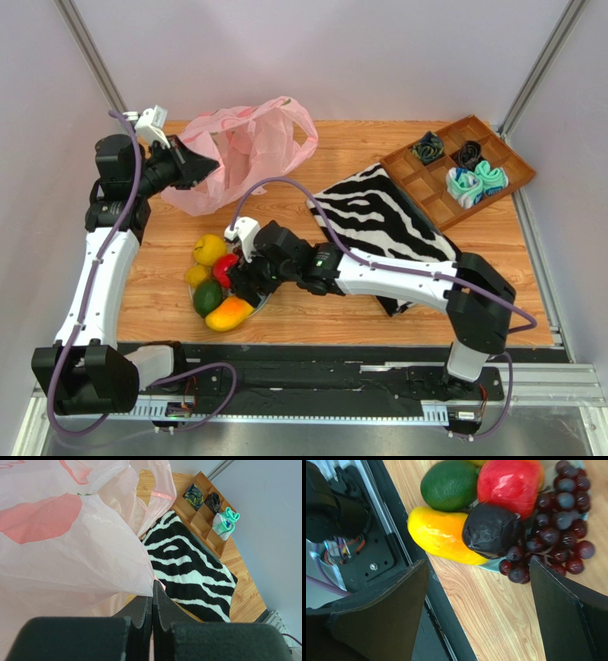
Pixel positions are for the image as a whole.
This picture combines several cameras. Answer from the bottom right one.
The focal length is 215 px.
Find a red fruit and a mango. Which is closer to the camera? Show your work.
Red fruit: pixel (509, 477), depth ≈ 22.0 cm
Mango: pixel (436, 534), depth ≈ 25.8 cm
Compare the depths: 22.0 < 25.8
Closer: red fruit
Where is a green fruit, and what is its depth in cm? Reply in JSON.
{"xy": [450, 484], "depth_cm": 25.4}
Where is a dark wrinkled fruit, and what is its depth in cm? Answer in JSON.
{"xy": [492, 529], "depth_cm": 20.9}
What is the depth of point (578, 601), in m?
0.08
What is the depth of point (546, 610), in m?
0.11
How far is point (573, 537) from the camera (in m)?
0.22
